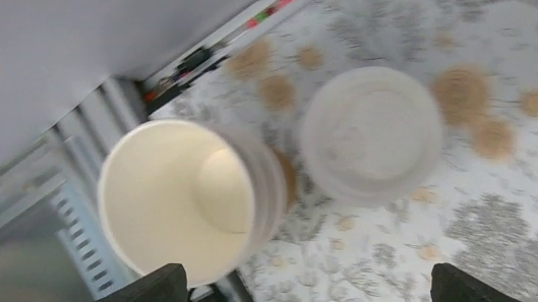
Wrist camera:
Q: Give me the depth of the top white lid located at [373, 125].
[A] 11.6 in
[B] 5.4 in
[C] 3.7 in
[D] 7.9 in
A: A
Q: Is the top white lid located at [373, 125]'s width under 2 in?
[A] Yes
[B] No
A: B
